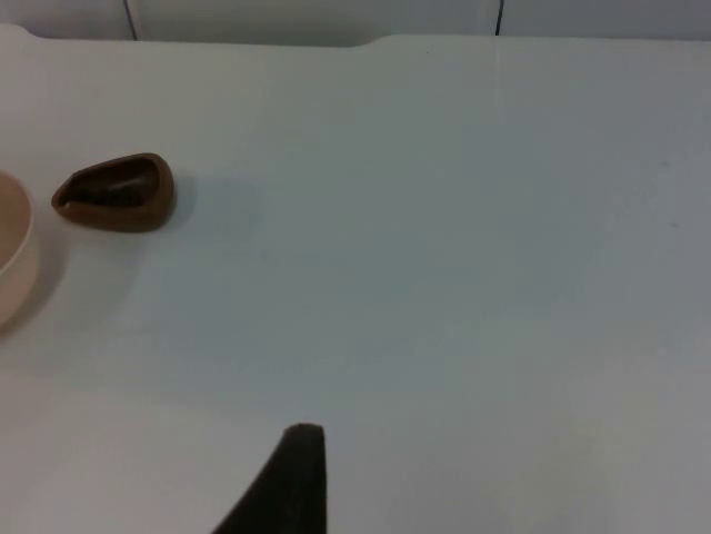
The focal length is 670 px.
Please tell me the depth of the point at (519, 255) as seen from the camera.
Around 523 millimetres.
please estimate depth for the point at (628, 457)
Around 413 millimetres.
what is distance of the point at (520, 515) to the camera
Around 391 millimetres.
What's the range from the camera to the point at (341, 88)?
Around 674 millimetres.
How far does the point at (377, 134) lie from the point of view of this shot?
Around 625 millimetres.
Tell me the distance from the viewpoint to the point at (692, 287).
Around 499 millimetres.
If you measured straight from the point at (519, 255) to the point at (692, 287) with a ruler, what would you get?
Around 124 millimetres.
